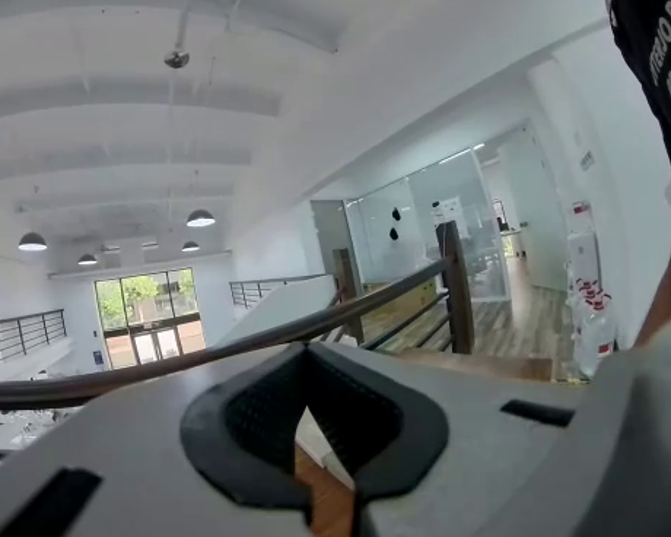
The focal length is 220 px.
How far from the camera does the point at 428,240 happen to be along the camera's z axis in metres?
3.99

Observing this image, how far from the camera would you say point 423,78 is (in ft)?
4.77

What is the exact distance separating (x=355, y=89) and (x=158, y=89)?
2638 mm

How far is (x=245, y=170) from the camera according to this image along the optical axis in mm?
4418

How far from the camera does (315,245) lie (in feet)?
13.27

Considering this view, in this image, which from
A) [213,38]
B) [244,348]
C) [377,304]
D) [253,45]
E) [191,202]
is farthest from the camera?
[191,202]

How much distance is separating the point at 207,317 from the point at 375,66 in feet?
23.95

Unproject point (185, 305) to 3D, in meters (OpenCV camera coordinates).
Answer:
(-4.729, 1.339, 6.147)

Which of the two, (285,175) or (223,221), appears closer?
(285,175)

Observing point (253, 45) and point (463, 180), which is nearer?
point (253, 45)

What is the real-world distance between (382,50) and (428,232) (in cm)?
304.1

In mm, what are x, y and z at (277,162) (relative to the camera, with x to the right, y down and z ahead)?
(-947, -1783, 3349)

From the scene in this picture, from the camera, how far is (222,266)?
6.48 metres

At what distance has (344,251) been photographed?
291.2 centimetres

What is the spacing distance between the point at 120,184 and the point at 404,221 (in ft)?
20.19

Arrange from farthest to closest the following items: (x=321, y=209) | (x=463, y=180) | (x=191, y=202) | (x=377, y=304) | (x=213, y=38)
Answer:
(x=191, y=202) > (x=321, y=209) > (x=463, y=180) > (x=213, y=38) > (x=377, y=304)

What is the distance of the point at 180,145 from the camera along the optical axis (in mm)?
3044

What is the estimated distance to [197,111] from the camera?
7.952 ft

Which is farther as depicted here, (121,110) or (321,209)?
(321,209)

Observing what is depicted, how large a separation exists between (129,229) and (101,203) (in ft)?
5.95

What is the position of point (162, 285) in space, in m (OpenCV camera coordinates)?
(-5.367, 0.696, 5.722)

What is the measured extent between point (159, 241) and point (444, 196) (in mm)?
7157

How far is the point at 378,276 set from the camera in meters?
5.01
